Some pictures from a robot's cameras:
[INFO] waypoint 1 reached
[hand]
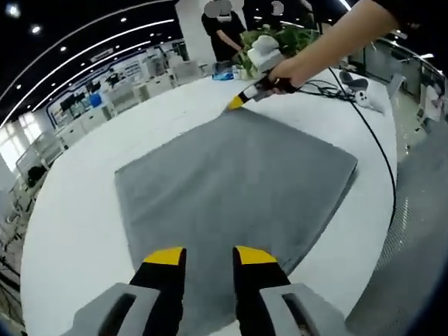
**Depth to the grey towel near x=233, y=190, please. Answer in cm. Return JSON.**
{"answer_cm": 23.4}

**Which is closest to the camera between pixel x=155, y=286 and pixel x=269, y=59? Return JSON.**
{"answer": "pixel x=155, y=286"}

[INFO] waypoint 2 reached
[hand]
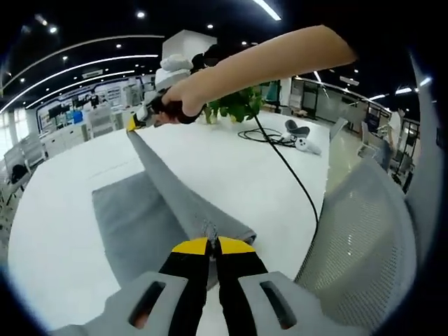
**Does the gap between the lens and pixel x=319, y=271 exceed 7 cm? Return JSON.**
{"answer": true}

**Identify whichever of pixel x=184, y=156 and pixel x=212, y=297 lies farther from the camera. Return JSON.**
{"answer": "pixel x=184, y=156"}

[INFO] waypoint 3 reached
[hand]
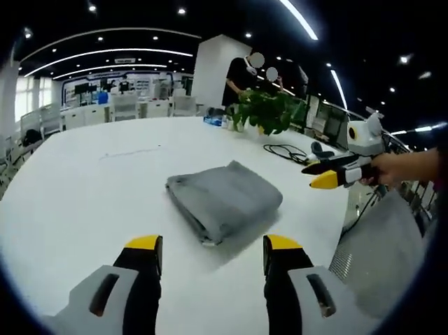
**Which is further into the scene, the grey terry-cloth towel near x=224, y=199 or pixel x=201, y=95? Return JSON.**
{"answer": "pixel x=201, y=95"}

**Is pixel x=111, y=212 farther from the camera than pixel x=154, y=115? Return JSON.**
{"answer": false}

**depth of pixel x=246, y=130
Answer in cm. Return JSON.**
{"answer_cm": 90.9}

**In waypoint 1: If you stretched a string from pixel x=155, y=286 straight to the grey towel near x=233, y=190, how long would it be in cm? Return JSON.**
{"answer_cm": 18.4}

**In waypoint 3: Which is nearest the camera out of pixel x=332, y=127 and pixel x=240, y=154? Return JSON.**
{"answer": "pixel x=240, y=154"}

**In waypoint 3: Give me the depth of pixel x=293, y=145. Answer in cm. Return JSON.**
{"answer_cm": 88.1}

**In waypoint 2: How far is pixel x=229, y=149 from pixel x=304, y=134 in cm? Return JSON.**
{"answer_cm": 48.6}

